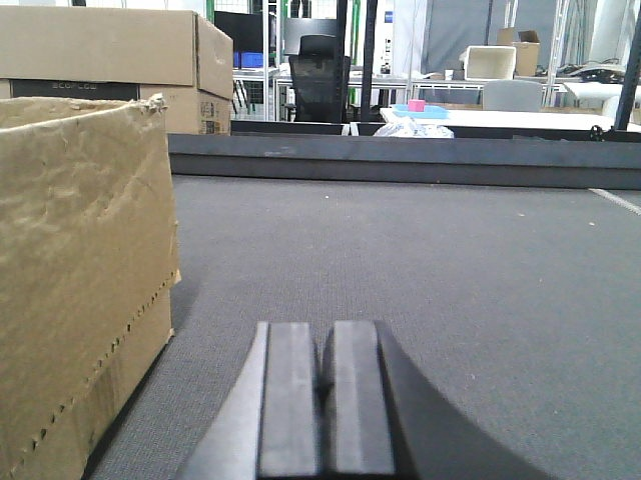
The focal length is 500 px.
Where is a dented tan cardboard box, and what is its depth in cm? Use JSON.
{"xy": [80, 259], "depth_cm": 25.5}
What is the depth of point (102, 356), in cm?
28.7
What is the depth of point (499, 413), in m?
0.338
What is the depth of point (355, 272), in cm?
55.3
